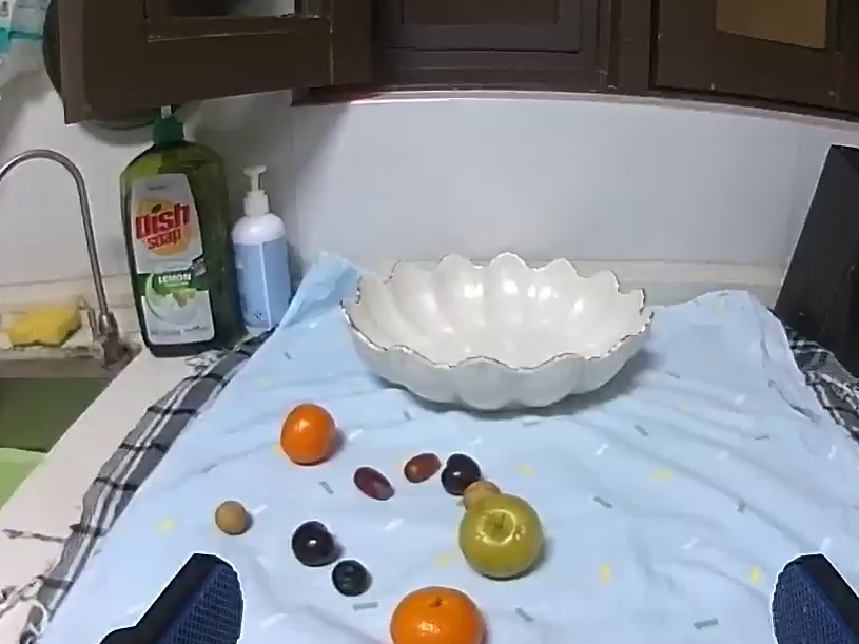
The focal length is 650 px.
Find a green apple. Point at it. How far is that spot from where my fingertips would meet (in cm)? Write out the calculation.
Where the fingertips would meet: pixel (513, 542), depth ~ 12.9 cm
Green apple: pixel (501, 534), depth ~ 35.5 cm
Forward = object depth - fingertip depth = 35.5 - 12.9 = 22.6 cm
Right of the fingertips ~ -0.5 cm
Down from the fingertips ~ 5.9 cm
Distance = sqrt(forward**2 + right**2 + down**2) = sqrt(22.6**2 + (-0.5)**2 + 5.9**2) = 23.4 cm
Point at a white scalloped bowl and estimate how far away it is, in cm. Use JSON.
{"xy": [501, 335], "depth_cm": 68.5}
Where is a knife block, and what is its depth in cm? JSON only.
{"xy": [835, 297], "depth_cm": 61.8}
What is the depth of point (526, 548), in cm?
35.5
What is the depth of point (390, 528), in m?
0.41
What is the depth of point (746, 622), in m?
0.33
